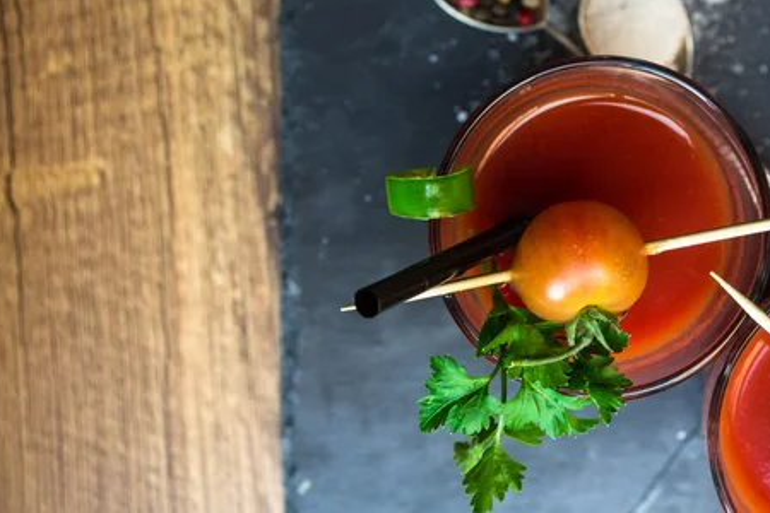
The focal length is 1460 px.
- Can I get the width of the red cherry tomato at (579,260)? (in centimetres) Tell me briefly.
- About 2.9 cm across.
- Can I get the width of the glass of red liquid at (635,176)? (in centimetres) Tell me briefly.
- About 8.0 cm across.
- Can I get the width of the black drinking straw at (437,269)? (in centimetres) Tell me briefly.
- About 0.6 cm across.
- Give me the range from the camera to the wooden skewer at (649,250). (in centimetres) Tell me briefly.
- 32.8 cm, roughly.
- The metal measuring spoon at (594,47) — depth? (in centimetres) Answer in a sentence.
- The camera is 40.1 cm from the metal measuring spoon at (594,47).
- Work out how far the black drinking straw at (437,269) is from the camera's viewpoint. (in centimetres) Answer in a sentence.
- The black drinking straw at (437,269) sits about 31.3 cm away.
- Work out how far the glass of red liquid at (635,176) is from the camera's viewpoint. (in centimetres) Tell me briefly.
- Somewhere near 35.4 cm.
